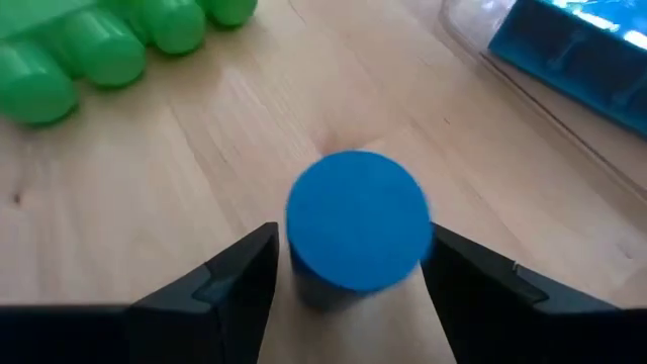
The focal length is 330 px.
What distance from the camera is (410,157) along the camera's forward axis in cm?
14.5

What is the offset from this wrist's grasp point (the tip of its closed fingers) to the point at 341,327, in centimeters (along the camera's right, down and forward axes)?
(-0.5, 3.1, 0.3)

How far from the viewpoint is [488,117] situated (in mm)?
157

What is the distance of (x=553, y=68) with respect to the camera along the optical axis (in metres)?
0.158

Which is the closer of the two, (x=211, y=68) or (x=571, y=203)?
(x=571, y=203)

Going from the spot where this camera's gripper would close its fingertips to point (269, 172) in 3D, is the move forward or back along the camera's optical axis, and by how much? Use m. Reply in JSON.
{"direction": "forward", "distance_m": 0.028}

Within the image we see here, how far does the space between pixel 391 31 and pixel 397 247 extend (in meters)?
0.149

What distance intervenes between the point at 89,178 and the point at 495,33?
0.201 metres

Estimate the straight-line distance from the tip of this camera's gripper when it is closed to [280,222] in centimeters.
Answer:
3.3

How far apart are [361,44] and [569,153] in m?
0.114

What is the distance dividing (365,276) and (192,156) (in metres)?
0.101

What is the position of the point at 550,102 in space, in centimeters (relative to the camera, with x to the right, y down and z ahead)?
(11.4, -4.0, 16.3)

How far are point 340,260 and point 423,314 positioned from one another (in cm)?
6.4

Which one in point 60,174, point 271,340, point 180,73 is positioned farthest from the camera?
point 180,73

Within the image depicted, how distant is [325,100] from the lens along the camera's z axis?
157 millimetres

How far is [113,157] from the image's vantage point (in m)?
0.137

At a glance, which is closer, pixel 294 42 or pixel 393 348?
pixel 393 348

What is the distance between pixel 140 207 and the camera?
0.128 meters

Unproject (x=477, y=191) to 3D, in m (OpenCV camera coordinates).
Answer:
(0.065, 0.004, 0.139)

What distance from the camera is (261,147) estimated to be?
0.143 meters

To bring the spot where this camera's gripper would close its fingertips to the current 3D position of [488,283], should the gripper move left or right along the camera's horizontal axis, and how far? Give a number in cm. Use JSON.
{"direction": "right", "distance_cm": 2.6}

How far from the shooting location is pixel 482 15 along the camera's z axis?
0.629 ft

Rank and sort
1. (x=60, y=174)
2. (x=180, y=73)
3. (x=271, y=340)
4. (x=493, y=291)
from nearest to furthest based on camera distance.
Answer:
(x=493, y=291) → (x=271, y=340) → (x=60, y=174) → (x=180, y=73)

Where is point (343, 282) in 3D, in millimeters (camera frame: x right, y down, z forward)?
(4, 21, 67)

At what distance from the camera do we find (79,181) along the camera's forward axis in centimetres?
13.1

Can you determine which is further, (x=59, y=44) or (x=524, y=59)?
(x=524, y=59)
